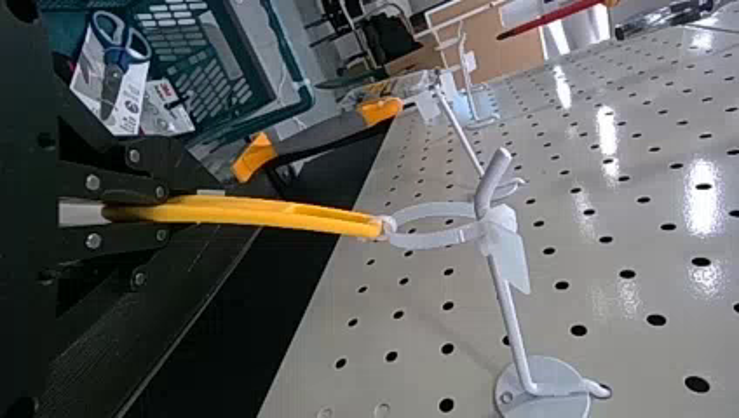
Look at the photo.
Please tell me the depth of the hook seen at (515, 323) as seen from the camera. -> 125 millimeters
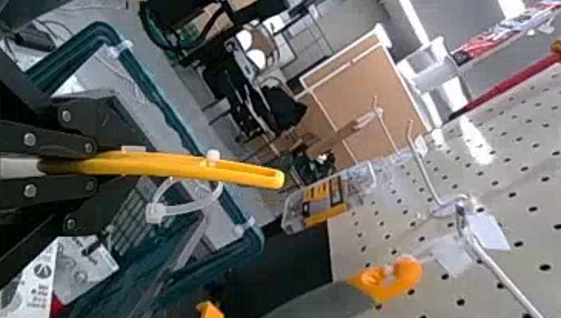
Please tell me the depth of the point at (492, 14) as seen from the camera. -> 3292 millimeters
